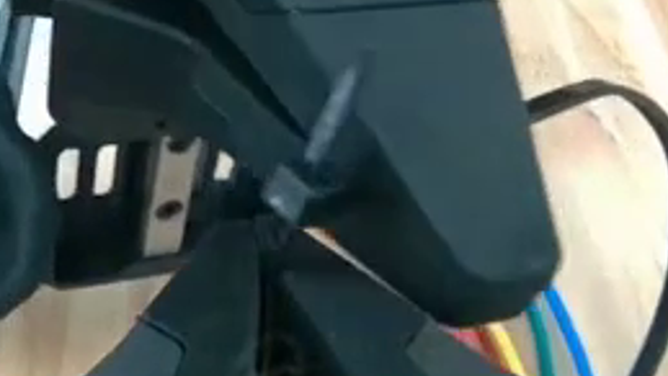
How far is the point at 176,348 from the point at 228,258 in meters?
0.022

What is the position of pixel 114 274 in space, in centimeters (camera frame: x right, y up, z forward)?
(-5.2, -2.0, 19.4)

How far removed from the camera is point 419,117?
98mm

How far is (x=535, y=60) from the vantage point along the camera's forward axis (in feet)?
0.691

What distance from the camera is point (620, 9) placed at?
0.209 meters

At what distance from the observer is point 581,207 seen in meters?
0.188

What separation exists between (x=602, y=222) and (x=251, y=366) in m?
0.131

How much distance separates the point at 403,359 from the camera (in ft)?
0.232

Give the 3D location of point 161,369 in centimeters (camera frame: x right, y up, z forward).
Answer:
(-1.3, -1.4, 6.5)

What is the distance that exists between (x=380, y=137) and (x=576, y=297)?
3.79 inches

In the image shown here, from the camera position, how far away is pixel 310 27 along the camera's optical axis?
99 millimetres

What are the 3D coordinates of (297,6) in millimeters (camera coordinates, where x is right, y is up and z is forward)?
(-4, 22, 99)

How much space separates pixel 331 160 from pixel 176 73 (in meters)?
0.032

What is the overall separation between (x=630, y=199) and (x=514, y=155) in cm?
9.3

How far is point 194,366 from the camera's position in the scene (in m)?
0.066

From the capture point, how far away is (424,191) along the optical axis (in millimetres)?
95

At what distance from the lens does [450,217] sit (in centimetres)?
9.3

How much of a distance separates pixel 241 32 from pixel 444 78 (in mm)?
25
